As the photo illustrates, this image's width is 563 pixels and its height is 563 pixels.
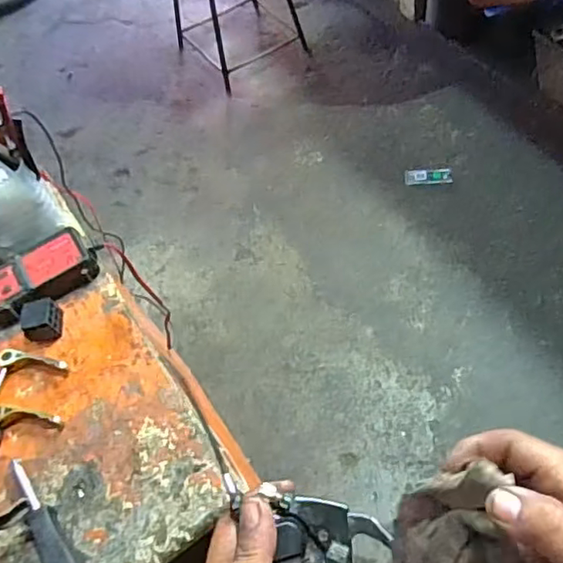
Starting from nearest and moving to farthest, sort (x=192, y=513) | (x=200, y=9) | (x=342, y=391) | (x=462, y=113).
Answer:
(x=192, y=513) < (x=342, y=391) < (x=462, y=113) < (x=200, y=9)

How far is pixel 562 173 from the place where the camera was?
1.188 metres

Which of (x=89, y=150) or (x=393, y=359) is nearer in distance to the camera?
(x=393, y=359)

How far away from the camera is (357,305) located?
3.599 feet

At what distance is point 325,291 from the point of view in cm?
113.1

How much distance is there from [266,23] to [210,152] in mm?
526

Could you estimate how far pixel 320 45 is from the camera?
1.585m

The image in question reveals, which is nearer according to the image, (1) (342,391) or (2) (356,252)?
(1) (342,391)

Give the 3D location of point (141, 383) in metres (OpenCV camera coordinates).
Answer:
(-0.122, 0.092, 0.556)

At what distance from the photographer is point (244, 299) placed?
116.3cm

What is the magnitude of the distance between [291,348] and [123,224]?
1.685 ft

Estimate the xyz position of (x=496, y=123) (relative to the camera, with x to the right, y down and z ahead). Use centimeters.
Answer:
(50.5, -37.4, 129.5)

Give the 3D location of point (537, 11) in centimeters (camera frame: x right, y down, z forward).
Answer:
(56.5, -59.7, 119.7)

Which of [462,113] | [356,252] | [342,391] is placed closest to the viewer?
[342,391]

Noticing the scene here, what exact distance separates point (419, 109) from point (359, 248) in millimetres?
436

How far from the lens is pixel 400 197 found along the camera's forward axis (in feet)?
4.024

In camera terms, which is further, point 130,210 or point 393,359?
point 130,210

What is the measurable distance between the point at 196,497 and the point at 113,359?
0.530 feet

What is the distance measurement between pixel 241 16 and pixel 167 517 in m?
1.515

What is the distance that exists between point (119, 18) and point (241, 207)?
910mm

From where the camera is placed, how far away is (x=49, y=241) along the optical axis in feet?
2.114

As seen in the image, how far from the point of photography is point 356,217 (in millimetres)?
1219

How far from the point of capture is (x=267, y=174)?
4.355ft
